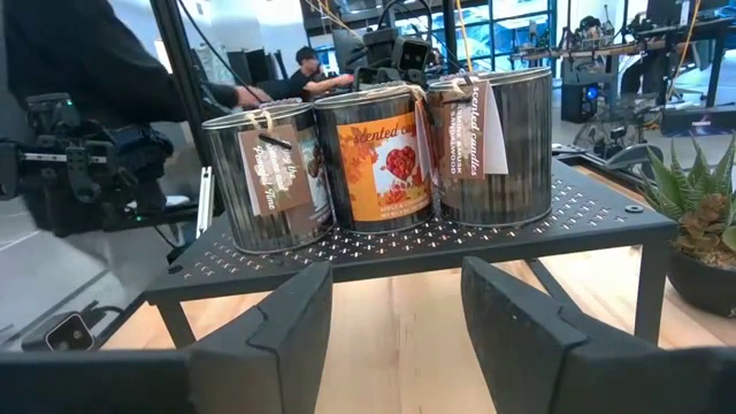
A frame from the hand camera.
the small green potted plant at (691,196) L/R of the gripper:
right
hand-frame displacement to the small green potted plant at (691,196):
right by 27.2 cm, down by 4.6 cm, forward by 20.7 cm
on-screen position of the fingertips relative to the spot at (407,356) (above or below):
above
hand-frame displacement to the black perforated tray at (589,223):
right by 12.6 cm, down by 3.2 cm, forward by 11.1 cm
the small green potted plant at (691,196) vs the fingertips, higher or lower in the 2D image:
higher
